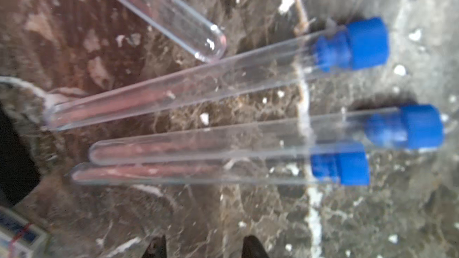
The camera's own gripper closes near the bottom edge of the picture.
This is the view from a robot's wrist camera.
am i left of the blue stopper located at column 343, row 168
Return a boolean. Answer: True
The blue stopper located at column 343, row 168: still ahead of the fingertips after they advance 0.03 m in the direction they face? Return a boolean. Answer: False
